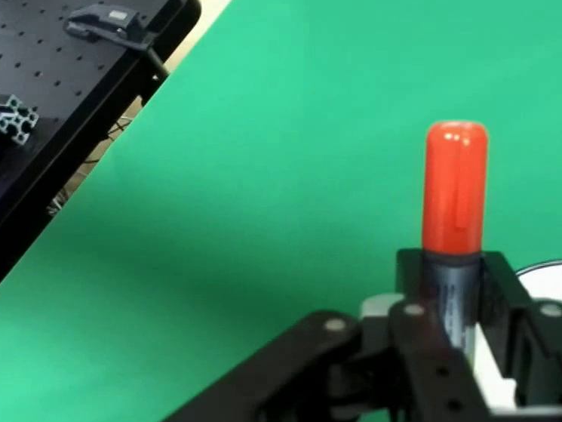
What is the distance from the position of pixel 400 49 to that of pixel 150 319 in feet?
0.84

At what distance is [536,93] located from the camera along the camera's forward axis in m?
0.34

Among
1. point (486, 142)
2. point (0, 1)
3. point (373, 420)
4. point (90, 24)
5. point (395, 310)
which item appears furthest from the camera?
point (0, 1)

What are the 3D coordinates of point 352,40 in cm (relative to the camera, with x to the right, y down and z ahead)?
(5.5, -12.9, 41.9)

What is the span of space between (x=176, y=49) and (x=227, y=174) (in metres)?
0.22

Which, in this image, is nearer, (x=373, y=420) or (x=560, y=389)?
(x=560, y=389)

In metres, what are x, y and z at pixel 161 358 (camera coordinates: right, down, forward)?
(-0.072, 0.091, 0.352)

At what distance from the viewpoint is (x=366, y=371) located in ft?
0.39

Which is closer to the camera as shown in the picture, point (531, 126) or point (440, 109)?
point (531, 126)

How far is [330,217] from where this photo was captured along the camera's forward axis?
0.35 metres

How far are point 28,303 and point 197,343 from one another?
5.47 inches

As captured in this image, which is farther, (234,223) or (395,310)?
(234,223)

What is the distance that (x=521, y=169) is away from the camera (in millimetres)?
324

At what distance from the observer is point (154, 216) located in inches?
16.01

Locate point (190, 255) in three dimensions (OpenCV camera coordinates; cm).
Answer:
(-5.9, 3.0, 38.0)

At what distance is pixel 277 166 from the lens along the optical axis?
1.277 feet

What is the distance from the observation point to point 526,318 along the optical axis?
120 mm

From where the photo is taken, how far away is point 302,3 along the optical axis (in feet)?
1.50

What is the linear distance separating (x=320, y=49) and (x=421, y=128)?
4.46 inches

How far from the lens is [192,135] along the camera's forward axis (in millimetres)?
430

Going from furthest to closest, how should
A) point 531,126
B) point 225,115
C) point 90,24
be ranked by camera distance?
point 90,24 > point 225,115 > point 531,126

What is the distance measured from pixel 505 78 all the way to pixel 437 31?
68 millimetres

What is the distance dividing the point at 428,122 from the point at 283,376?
0.955ft
